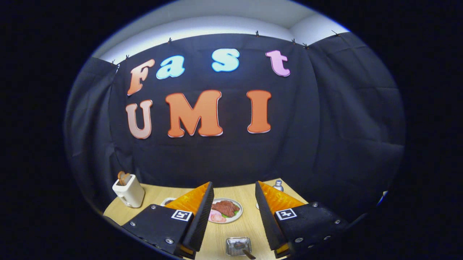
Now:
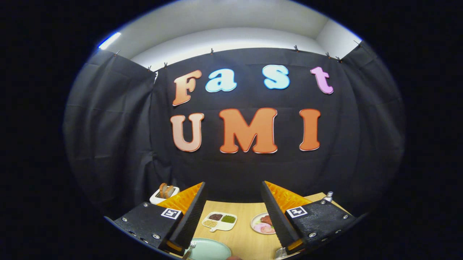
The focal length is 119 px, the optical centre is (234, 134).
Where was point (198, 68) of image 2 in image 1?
[152, 57]
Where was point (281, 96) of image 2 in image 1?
[229, 79]
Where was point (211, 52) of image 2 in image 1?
[168, 41]
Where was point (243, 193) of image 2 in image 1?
[197, 178]
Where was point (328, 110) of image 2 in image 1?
[283, 93]
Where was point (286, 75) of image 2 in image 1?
[236, 58]
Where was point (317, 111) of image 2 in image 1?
[267, 93]
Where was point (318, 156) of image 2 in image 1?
[270, 140]
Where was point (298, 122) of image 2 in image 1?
[246, 103]
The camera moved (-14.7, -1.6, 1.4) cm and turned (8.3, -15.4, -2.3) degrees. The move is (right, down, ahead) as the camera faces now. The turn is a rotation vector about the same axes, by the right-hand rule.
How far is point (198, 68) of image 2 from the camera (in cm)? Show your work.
Match in image 1: (152, 57)
Lens distortion: too large to triangulate
Depth by eye ≈ 81.6 cm
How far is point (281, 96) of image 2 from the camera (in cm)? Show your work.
Match in image 1: (229, 79)
Lens distortion: too large to triangulate
Depth by eye ≈ 70.6 cm
